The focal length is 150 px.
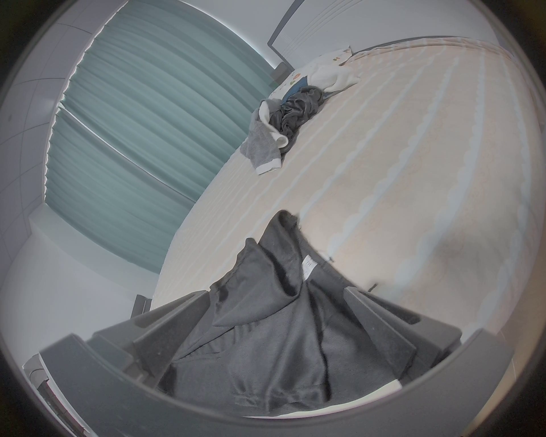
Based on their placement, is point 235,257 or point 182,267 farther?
point 182,267

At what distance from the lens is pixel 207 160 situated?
4.803 ft

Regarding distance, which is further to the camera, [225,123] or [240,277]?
[225,123]

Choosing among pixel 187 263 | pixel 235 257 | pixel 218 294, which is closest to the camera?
pixel 218 294

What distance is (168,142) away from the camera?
1227mm

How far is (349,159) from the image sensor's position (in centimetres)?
20.1

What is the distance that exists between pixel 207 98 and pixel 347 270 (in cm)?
172.5

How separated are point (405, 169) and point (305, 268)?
16.6 centimetres

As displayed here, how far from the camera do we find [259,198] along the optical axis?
0.348 metres

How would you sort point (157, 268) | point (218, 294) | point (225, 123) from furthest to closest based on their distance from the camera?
point (157, 268) > point (225, 123) > point (218, 294)

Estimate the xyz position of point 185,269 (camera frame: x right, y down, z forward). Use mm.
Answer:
(-347, 200, 517)

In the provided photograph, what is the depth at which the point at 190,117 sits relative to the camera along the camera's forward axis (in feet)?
3.845

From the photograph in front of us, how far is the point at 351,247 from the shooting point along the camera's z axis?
14.1cm

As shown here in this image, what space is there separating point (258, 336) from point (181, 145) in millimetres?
1732

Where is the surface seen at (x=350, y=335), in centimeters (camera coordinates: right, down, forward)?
(6.2, 9.3, 9.1)

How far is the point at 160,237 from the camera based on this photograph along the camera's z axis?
5.859ft

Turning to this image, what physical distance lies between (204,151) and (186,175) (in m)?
0.342

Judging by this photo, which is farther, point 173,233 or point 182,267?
point 173,233

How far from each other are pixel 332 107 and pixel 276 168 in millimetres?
239

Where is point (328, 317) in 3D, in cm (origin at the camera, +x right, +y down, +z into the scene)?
(4.9, 8.8, 11.2)

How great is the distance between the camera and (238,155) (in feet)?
2.954

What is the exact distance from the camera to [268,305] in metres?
0.153

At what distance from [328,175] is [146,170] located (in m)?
1.889
